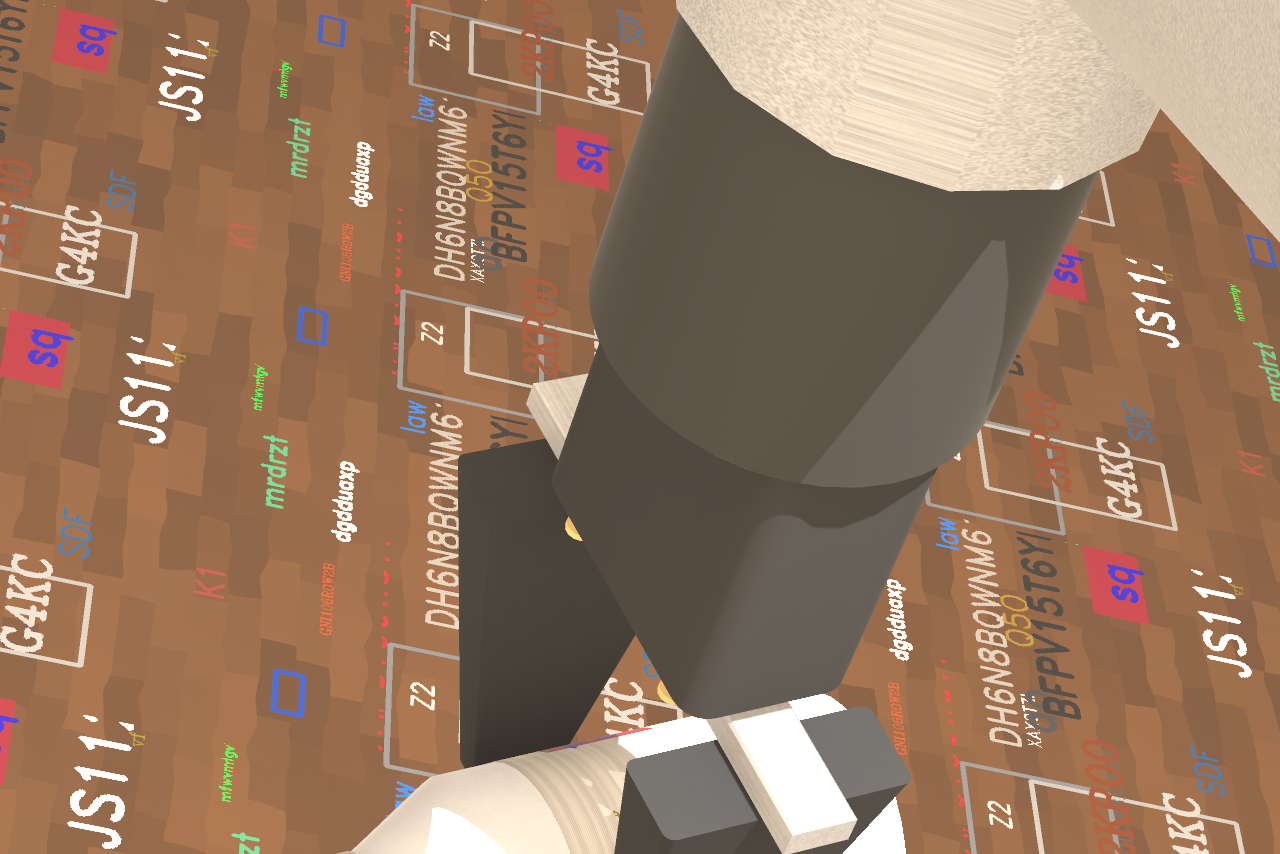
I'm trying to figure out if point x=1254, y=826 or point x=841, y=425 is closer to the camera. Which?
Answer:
Point x=841, y=425.
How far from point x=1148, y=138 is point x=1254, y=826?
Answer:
0.80 metres.
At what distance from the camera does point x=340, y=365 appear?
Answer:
2.65 metres.
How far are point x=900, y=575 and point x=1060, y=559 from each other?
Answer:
0.13 metres.
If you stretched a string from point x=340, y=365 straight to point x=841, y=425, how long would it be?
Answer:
2.10 metres.
